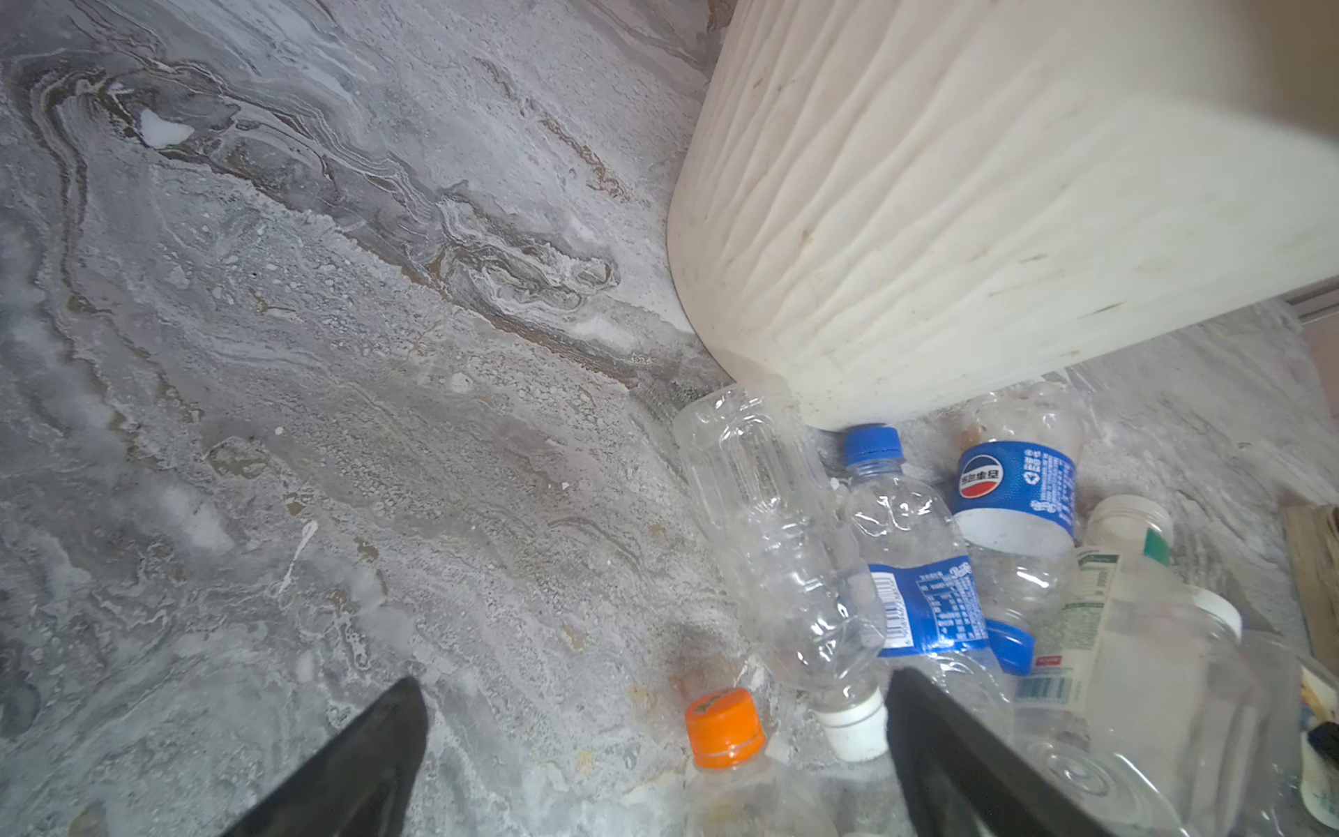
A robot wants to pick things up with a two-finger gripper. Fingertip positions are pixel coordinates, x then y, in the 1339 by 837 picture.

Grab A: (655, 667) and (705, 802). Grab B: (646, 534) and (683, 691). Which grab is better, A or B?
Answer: A

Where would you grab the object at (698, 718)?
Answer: [[688, 647], [723, 792]]

